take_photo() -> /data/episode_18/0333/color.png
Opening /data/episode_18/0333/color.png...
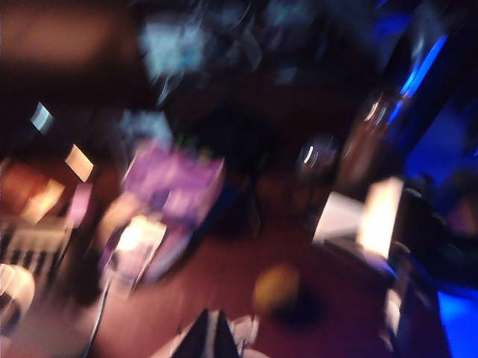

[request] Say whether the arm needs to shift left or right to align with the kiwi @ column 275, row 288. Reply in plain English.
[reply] To reach the kiwi @ column 275, row 288, the hand has to go right.
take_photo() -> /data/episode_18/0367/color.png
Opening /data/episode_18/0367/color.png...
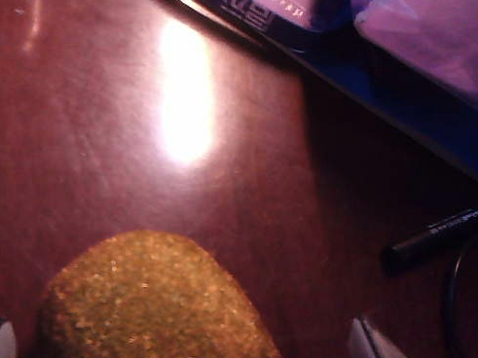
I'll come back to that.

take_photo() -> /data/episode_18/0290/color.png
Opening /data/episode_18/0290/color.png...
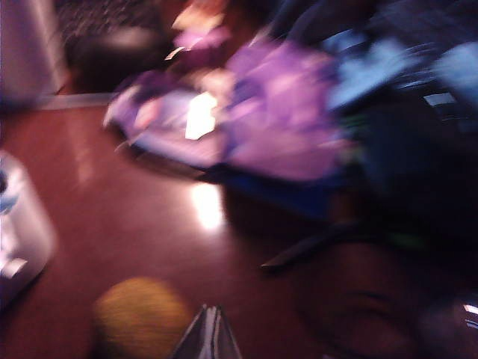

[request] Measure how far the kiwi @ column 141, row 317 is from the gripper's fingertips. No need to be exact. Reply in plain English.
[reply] Measured at the fingertips, my distance to the kiwi @ column 141, row 317 is 13cm.
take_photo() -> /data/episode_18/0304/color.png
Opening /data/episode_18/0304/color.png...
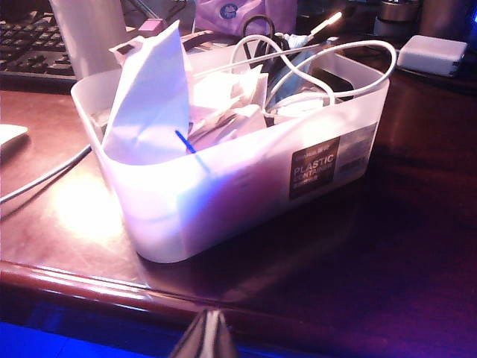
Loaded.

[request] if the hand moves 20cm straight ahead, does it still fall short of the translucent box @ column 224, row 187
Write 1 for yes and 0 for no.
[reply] 0
